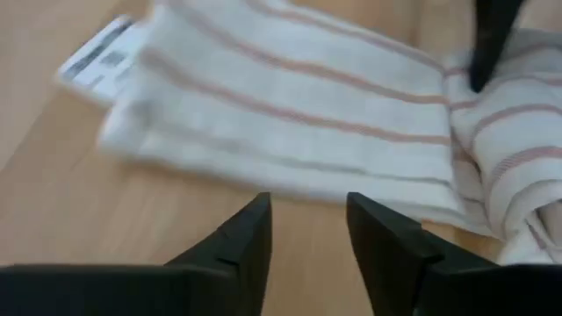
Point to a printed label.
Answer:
(97, 57)

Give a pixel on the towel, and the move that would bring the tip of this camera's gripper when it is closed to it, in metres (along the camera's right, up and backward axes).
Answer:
[291, 114], offset (-0.005, 0.048, -0.067)

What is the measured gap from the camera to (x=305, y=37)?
0.20m

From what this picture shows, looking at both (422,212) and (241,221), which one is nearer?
(241,221)

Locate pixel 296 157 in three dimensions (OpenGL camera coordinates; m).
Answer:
(0.008, 0.002, -0.169)

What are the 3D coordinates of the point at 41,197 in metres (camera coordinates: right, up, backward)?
(-0.106, -0.016, -0.123)

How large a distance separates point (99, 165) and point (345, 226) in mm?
133

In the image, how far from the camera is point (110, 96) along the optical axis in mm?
145

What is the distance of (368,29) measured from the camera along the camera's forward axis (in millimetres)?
220

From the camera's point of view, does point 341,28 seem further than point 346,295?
Yes

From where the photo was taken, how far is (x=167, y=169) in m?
0.14

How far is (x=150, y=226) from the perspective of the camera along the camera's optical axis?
134 mm

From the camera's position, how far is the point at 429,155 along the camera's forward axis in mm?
198

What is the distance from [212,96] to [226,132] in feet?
0.08

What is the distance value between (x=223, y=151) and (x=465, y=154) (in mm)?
172

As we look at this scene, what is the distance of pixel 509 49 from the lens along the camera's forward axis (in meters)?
0.20

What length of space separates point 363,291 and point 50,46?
0.21 meters

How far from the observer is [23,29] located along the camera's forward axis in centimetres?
14.0

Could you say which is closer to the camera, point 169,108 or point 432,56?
point 169,108
